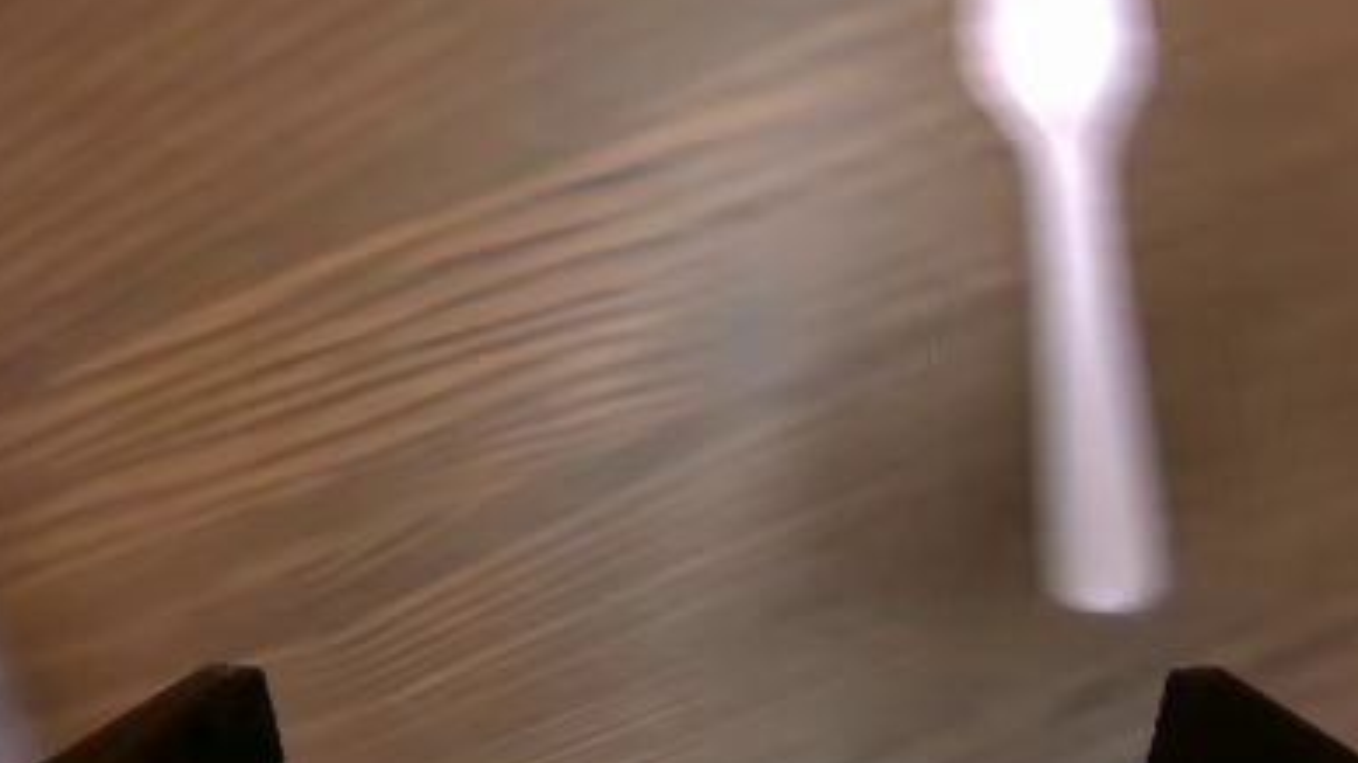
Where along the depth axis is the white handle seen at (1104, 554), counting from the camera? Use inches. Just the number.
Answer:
10.2
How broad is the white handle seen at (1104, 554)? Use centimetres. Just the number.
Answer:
2.4
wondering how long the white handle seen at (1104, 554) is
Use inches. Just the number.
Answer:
4.3
